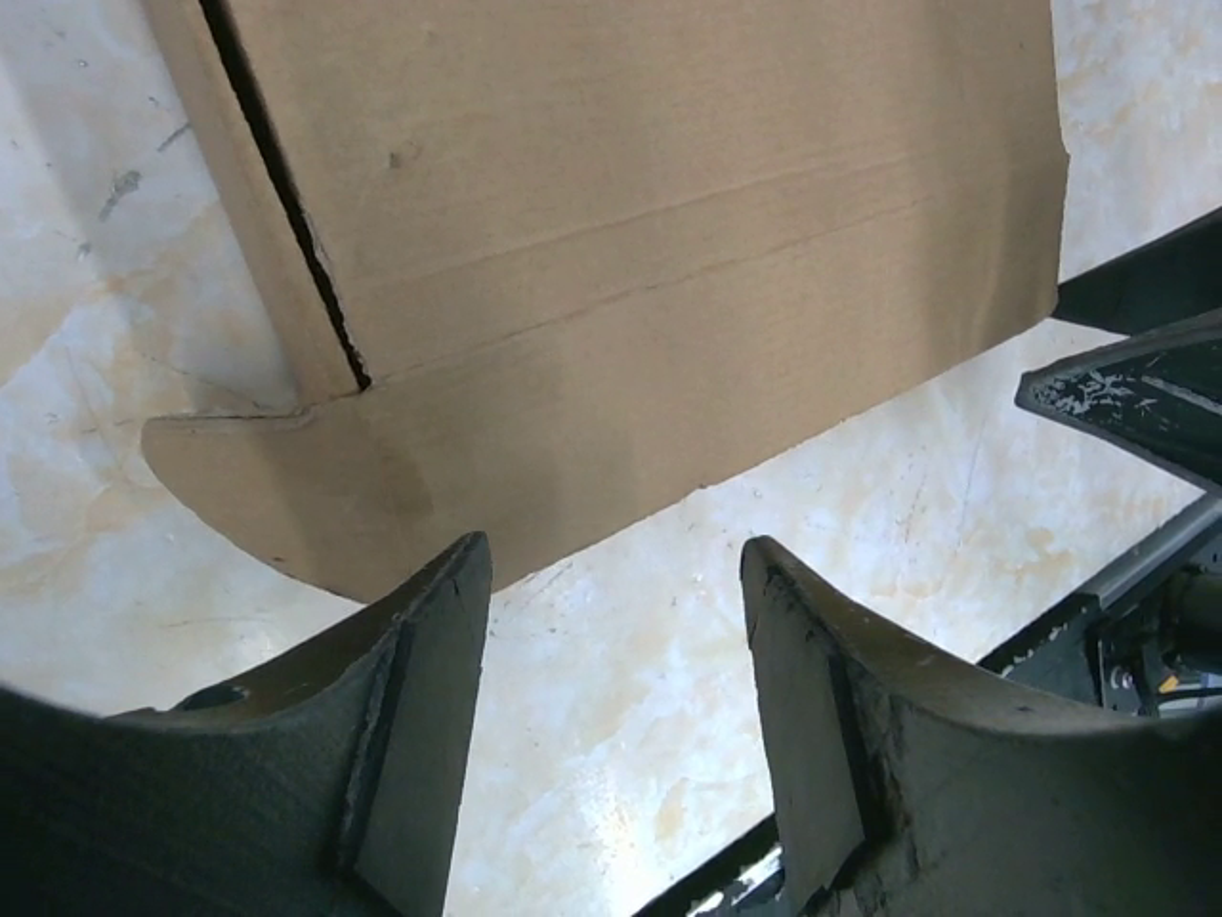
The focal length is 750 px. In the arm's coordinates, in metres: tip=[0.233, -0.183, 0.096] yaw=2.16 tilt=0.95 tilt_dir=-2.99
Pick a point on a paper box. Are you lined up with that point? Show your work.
Paper box: pixel (631, 213)
Spot straight below the gripper: (556, 535)
Gap right in the image: about 0.013 m
Gap up in the image: about 0.075 m
Image right, in the arm's axes = (cos(yaw), sin(yaw)) = (cos(2.16), sin(2.16)) = (-0.556, 0.831)
Image up, in the arm's axes = (-sin(yaw), cos(yaw)) = (-0.831, -0.556)
Move = gap right * image right + gap up * image up = 0.013 * (-0.556, 0.831) + 0.075 * (-0.831, -0.556) = (-0.070, -0.031) m
New position = tip + move = (0.233, -0.183) + (-0.070, -0.031) = (0.163, -0.214) m
Length of the move = sqrt((-0.070)^2 + (-0.031)^2) = 0.077 m
Lined up (within 0.02 m)? 0.077 >= 0.02, so no
